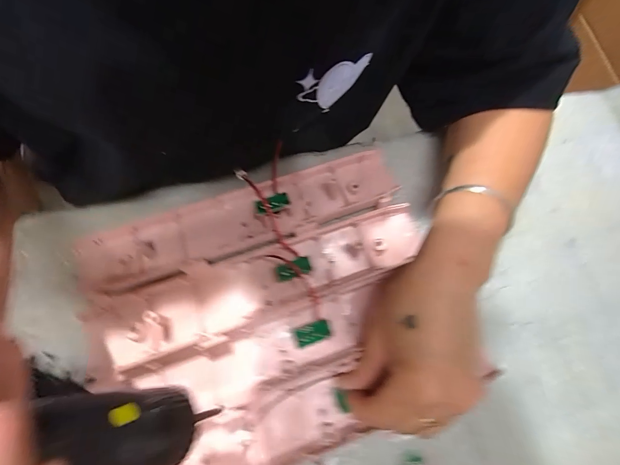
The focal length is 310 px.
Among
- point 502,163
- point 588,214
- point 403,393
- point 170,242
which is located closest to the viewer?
point 403,393

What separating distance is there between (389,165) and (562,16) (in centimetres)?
15.6

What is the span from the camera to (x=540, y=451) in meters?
0.265

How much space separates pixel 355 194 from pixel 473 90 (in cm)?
12.4

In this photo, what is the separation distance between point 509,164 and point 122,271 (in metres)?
0.315

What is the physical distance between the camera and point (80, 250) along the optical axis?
0.853 ft

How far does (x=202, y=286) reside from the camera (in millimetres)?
258

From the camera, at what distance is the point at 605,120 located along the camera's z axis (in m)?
0.347

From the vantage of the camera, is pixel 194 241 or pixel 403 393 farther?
pixel 194 241

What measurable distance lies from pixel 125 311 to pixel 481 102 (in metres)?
0.326

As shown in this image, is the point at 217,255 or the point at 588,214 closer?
the point at 217,255

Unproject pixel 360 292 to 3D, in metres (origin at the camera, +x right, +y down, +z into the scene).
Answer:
(0.043, 0.051, 0.266)

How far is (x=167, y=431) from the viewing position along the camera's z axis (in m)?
0.134

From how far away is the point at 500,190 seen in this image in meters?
0.231

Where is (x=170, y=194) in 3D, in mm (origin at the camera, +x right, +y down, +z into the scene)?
(-127, -35, 285)

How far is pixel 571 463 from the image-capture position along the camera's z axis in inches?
9.82

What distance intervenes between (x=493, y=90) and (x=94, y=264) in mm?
344

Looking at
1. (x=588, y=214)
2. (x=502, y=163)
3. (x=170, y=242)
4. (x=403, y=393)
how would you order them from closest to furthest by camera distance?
(x=403, y=393) → (x=502, y=163) → (x=170, y=242) → (x=588, y=214)

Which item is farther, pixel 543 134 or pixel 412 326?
pixel 543 134

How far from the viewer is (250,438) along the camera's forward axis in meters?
0.234

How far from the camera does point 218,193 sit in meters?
0.280

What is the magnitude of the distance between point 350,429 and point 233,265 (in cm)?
15.0

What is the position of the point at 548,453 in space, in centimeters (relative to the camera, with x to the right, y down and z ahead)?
(19.6, 18.1, 25.7)
